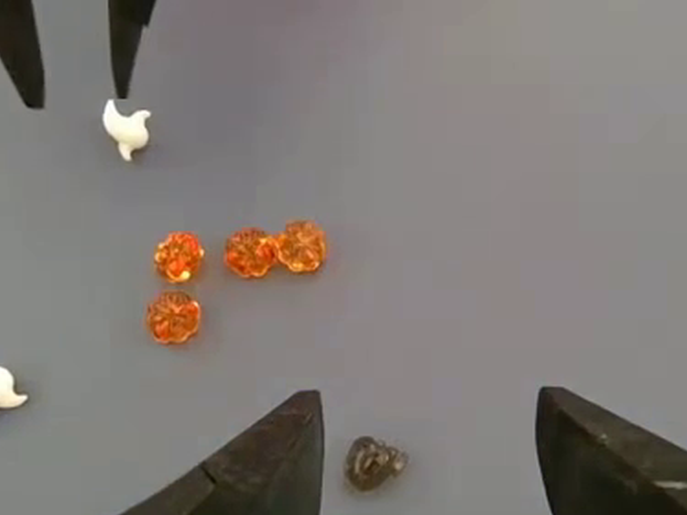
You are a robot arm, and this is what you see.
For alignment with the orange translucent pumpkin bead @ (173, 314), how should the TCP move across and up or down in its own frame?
95mm to the left, 28mm down

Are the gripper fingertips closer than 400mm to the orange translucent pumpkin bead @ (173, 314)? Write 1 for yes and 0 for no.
1

